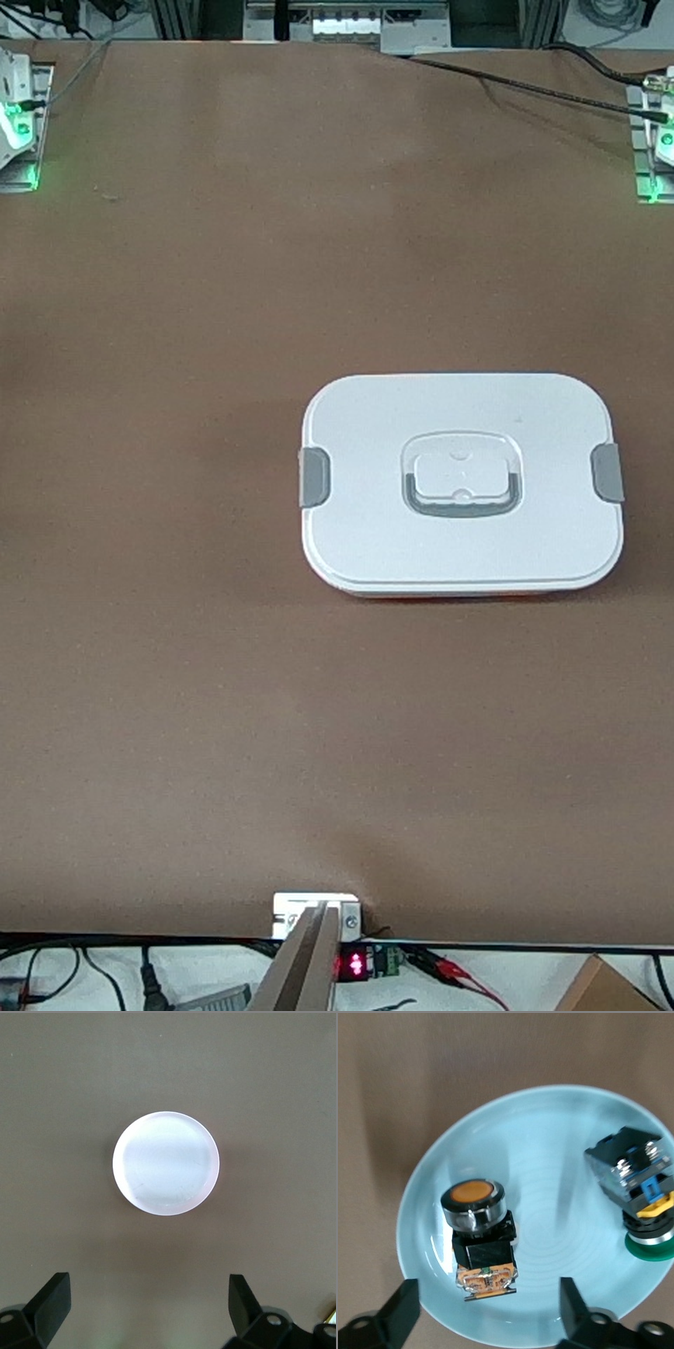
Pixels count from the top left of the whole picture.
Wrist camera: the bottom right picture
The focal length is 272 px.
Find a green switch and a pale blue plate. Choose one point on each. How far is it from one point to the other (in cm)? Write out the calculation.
Green switch: pixel (640, 1196), depth ~ 14.5 cm
Pale blue plate: pixel (561, 1138), depth ~ 16.3 cm
Gap in the image plane ~ 5.1 cm
Depth gap = 16.3 - 14.5 = 1.8 cm
Distance = sqrt(gap in the image plane**2 + depth gap**2) = sqrt(5.1**2 + 1.8**2) = 5.4 cm
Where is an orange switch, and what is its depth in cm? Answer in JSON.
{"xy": [477, 1237], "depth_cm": 14.8}
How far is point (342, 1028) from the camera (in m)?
0.129
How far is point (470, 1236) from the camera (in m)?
0.148
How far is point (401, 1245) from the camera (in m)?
0.156
